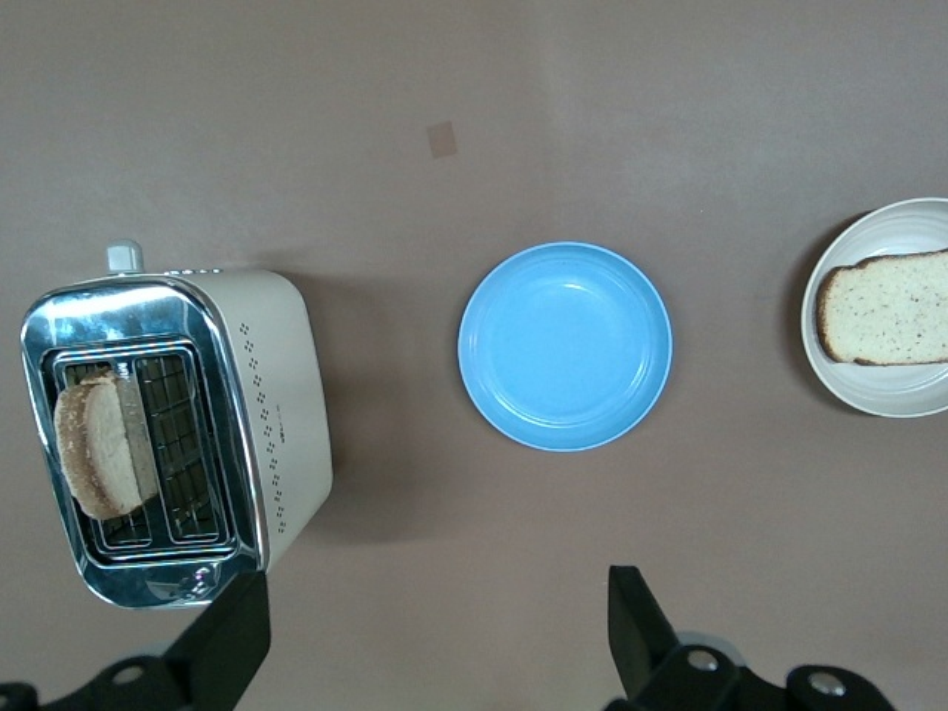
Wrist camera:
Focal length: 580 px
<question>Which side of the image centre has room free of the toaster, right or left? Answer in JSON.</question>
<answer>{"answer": "right"}</answer>
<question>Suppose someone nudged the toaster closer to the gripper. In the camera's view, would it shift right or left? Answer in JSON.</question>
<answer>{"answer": "right"}</answer>
